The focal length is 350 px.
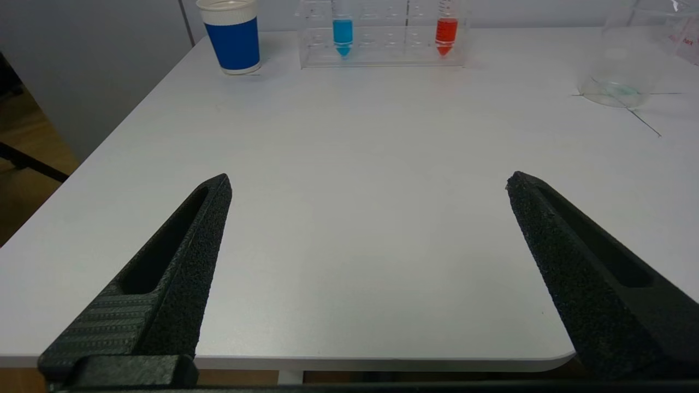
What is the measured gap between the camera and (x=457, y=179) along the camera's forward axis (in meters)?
0.334

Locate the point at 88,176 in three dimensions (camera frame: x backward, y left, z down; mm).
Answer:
(-355, 261, -18)

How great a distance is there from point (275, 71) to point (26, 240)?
36.1 centimetres

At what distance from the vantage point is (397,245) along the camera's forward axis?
0.911ft

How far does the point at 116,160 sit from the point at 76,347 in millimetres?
373

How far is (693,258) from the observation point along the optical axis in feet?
0.859

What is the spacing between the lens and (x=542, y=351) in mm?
212

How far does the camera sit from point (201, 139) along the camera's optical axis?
1.308ft

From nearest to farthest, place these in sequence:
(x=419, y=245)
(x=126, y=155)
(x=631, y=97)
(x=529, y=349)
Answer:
(x=529, y=349) < (x=419, y=245) < (x=126, y=155) < (x=631, y=97)

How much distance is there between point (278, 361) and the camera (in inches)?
8.46

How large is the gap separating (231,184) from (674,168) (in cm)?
42.9

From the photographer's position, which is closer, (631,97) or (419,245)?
(419,245)

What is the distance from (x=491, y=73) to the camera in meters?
0.503

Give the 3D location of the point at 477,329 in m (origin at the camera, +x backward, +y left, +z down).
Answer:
(-0.225, -0.084, 0.087)

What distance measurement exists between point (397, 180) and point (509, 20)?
0.495 meters

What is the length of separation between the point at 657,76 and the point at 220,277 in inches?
20.84

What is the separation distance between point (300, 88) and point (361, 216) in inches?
10.15

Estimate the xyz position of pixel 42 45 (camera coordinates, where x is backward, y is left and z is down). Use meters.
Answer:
(-0.754, 0.655, -0.320)

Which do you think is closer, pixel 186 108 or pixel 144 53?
pixel 186 108

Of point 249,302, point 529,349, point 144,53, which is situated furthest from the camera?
point 144,53

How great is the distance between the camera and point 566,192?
1.041ft

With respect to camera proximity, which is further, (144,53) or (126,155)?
(144,53)

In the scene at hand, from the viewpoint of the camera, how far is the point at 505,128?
0.397 metres
